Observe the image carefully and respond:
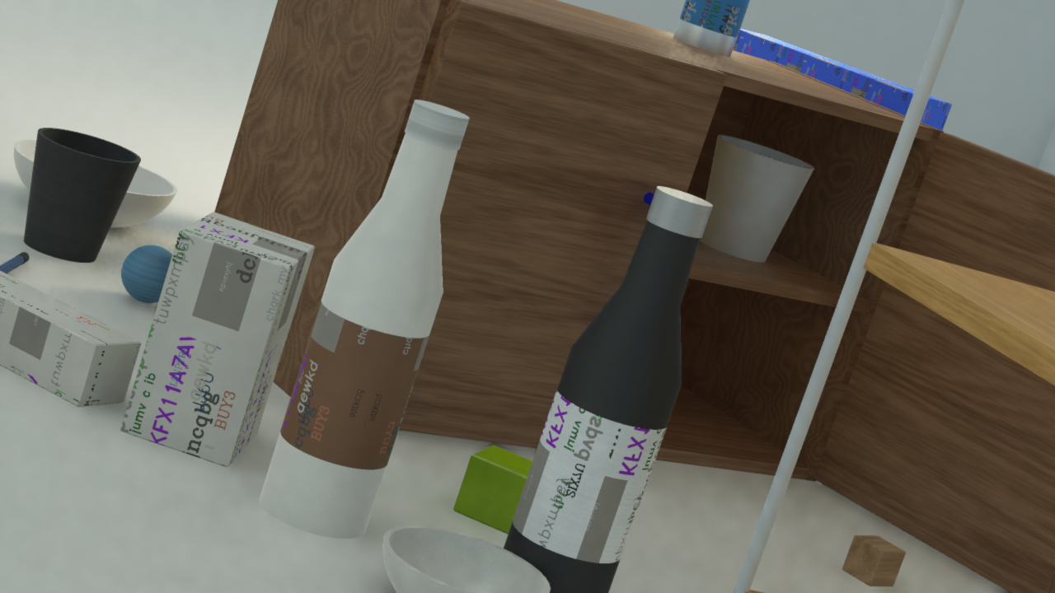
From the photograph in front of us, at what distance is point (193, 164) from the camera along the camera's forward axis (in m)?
2.009

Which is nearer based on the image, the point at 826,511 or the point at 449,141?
the point at 449,141

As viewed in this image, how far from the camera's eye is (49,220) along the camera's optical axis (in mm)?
1505

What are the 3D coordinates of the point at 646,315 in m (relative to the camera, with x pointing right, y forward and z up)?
(0.060, 1.085, -0.009)

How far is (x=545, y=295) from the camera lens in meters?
1.387

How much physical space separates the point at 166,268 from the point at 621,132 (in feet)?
1.073

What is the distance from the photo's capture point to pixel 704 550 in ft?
4.366

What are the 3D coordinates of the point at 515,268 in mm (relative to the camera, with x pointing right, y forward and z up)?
(-8, 1368, 18)

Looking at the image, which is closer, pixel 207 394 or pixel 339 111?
pixel 207 394

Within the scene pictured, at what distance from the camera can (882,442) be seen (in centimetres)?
154.9

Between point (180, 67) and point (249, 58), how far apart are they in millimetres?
286

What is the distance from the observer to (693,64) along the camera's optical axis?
1.391m

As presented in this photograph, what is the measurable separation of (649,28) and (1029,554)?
477 mm

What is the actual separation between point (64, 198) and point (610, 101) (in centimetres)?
40.3

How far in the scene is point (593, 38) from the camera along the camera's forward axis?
1339 millimetres

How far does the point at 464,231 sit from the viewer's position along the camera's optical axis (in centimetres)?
133.7

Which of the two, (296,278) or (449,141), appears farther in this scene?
(296,278)
